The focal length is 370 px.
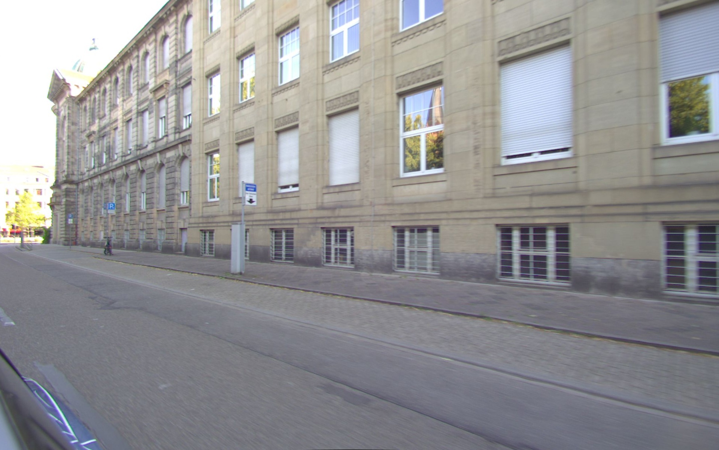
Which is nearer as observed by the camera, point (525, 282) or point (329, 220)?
point (525, 282)

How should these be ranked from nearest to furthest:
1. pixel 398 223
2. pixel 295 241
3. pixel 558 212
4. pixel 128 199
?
pixel 558 212 < pixel 398 223 < pixel 295 241 < pixel 128 199

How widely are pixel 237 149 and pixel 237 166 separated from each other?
0.84 metres

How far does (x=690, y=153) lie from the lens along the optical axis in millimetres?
7164

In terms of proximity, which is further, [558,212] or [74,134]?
[74,134]

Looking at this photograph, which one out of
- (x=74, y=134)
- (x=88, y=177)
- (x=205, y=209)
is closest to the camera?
(x=205, y=209)

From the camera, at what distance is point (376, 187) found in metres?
12.2

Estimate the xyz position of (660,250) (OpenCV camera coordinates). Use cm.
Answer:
(595, 50, 727)

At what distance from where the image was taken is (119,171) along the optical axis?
30671mm

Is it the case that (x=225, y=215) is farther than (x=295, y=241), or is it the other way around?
(x=225, y=215)

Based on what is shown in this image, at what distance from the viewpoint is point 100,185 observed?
113ft

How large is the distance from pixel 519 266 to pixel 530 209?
106 inches

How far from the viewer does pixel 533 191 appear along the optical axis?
29.8ft

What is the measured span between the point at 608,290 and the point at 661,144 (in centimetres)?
302

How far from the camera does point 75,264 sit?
67.7 feet

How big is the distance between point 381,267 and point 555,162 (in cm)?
564

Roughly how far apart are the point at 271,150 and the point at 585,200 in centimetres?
1227

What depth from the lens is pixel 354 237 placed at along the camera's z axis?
508 inches

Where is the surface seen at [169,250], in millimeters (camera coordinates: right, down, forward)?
(-11476, 1617, 23288)

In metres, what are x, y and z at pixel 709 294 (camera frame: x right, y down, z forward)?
(6.57, 1.27, 6.91)

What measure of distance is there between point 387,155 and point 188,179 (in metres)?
14.6

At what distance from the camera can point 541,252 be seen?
8891mm

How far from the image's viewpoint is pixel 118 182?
101 feet
